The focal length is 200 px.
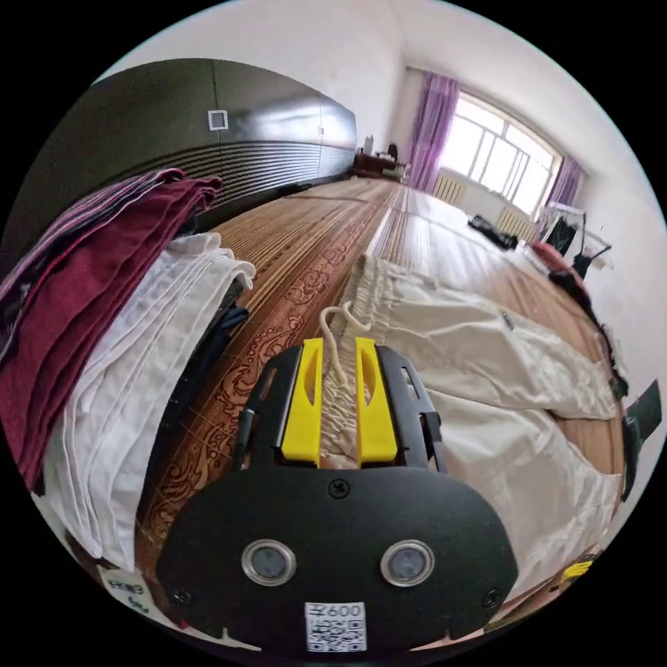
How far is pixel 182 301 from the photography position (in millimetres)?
155

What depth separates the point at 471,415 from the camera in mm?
259

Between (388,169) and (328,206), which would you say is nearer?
(328,206)

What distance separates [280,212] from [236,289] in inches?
29.23

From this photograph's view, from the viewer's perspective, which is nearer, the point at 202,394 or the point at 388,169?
the point at 202,394

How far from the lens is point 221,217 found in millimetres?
735

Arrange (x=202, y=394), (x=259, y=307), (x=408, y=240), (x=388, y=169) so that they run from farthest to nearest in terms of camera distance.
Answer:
(x=388, y=169) > (x=408, y=240) > (x=259, y=307) > (x=202, y=394)

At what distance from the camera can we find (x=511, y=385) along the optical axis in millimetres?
300

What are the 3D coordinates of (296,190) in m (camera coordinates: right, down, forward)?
(-0.284, -1.039, 1.108)

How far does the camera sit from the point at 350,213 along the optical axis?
0.760 m

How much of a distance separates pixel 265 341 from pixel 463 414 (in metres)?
0.343

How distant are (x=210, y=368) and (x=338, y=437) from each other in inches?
8.46

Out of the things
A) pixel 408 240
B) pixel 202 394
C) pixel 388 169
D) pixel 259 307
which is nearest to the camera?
pixel 202 394

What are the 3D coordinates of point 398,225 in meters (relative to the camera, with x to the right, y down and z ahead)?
(0.266, -0.502, 0.748)

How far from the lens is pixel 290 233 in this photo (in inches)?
23.20

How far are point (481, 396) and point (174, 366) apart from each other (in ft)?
1.408

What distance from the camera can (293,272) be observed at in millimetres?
440

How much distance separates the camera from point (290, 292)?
0.395 meters

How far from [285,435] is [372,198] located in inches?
53.45

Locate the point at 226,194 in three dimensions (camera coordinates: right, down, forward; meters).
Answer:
(-0.530, -0.698, 0.699)

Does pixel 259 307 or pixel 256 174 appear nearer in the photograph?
pixel 259 307

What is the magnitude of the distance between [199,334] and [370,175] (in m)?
2.765

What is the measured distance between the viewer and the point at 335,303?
1.276 ft
